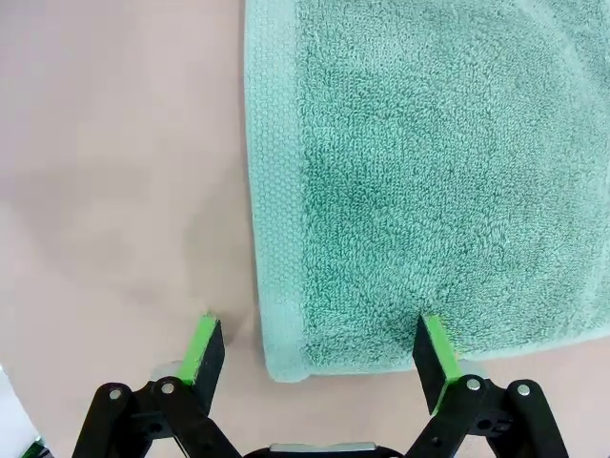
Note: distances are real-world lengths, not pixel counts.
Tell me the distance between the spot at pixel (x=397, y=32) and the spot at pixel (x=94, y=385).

~23.4 cm.

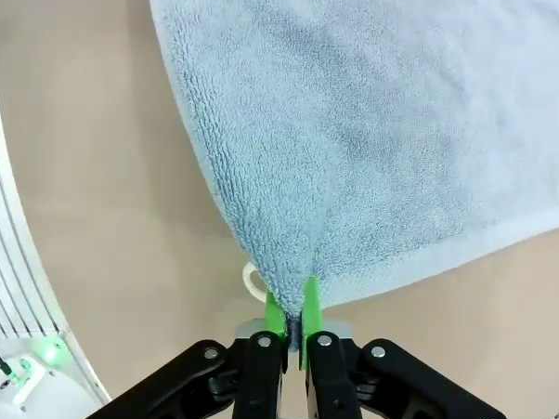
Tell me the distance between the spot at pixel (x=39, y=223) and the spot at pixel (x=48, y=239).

~1.2 cm.

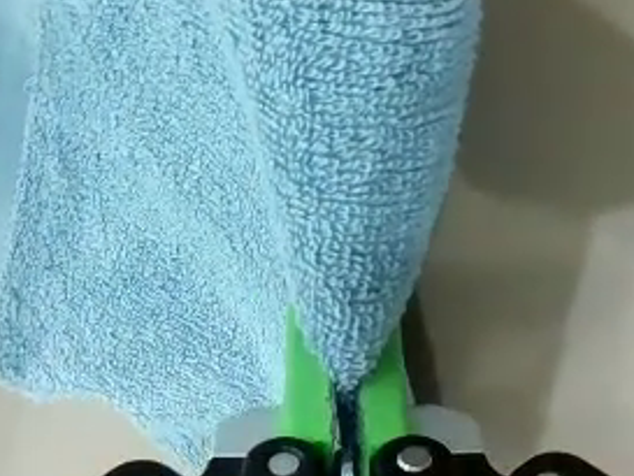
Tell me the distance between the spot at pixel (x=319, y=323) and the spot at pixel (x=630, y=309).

~8.4 cm.

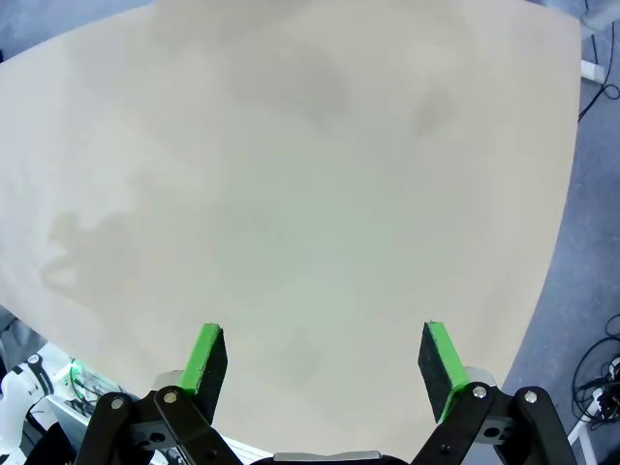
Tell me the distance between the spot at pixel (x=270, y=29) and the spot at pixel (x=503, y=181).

~25.5 cm.

